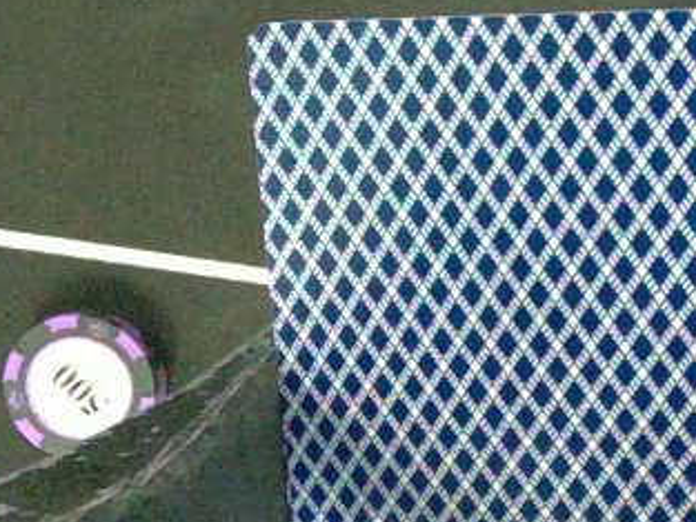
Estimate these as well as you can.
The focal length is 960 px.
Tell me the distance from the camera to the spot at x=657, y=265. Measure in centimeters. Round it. 10 centimeters
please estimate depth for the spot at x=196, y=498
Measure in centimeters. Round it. 10 centimeters
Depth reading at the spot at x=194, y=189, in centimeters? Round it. 27 centimeters
